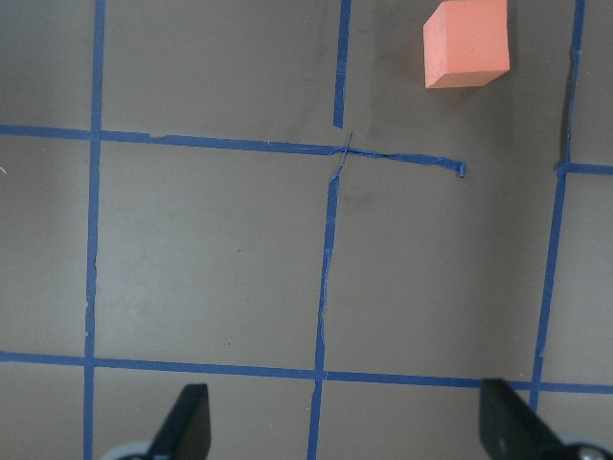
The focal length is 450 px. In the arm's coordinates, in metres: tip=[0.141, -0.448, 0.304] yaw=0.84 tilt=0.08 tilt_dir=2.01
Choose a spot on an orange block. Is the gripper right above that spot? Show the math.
Orange block: pixel (466, 43)
Where the gripper would land: (314, 276)
Offset right in the picture ~ 0.138 m
Offset up in the picture ~ 0.212 m
Picture right, in the arm's axes = (cos(yaw), sin(yaw)) = (cos(0.84), sin(0.84)) = (0.667, 0.745)
Picture up, in the arm's axes = (-sin(yaw), cos(yaw)) = (-0.745, 0.667)
Move = offset right * picture right + offset up * picture up = 0.138 * (0.667, 0.745) + 0.212 * (-0.745, 0.667) = (-0.066, 0.244) m
New position = tip + move = (0.141, -0.448) + (-0.066, 0.244) = (0.075, -0.204) m
Length of the move = sqrt((-0.066)**2 + 0.244**2) = 0.253 m
Lined up (within 0.02 m)? 0.253 >= 0.02, so no
